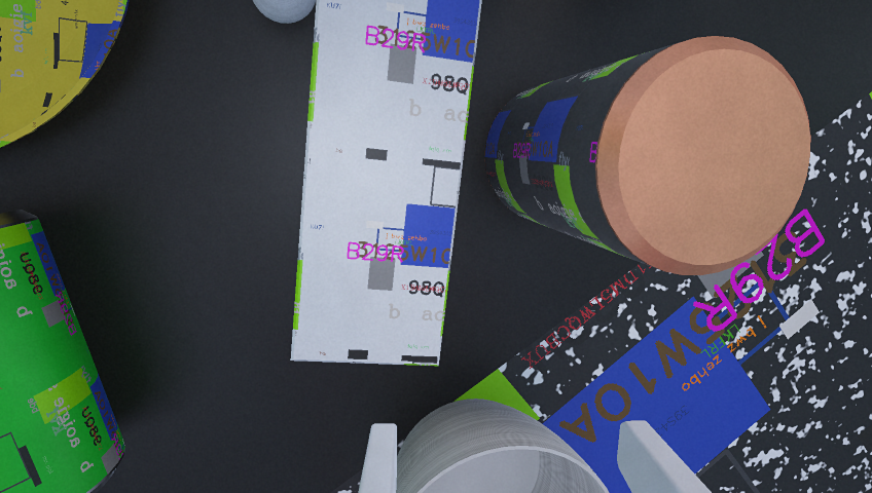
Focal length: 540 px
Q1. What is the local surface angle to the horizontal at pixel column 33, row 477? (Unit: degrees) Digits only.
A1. 43

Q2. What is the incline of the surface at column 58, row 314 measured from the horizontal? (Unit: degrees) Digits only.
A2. 87

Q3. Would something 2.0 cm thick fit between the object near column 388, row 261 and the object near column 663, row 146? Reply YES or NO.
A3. YES

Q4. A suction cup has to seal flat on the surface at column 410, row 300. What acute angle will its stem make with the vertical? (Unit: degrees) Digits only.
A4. 0

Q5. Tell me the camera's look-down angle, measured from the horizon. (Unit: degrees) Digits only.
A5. 75

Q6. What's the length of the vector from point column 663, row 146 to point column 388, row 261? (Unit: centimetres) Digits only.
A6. 8.3

